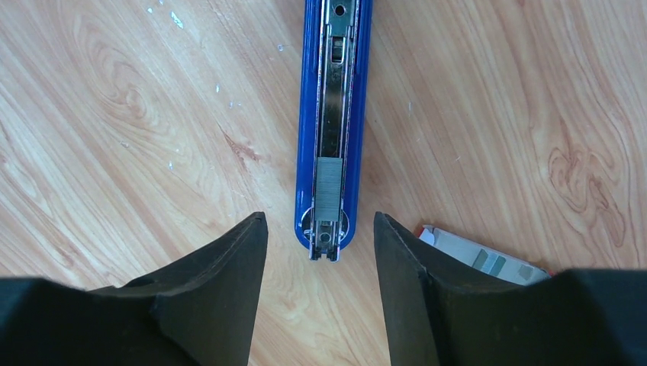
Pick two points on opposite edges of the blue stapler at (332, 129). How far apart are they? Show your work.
True size ≈ 3.2 cm
Endpoints: (299, 128), (362, 131)
Size in the image = sqrt((362 - 299)^2 + (131 - 128)^2) = 63 px
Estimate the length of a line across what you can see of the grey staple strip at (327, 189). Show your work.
True size ≈ 1.3 cm
Endpoints: (315, 188), (340, 190)
Size in the image = sqrt((340 - 315)^2 + (190 - 188)^2) = 25 px
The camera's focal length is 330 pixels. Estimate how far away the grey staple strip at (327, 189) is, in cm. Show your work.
Depth = focal length * true size / size in the image = 330 * 1.3 / 25 = 17.2 cm
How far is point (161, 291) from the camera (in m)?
0.061
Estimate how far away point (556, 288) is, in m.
0.037
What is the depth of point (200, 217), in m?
0.203
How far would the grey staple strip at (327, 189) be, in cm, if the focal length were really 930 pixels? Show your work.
Depth = focal length * true size / size in the image = 930 * 1.3 / 25 = 48.4 cm
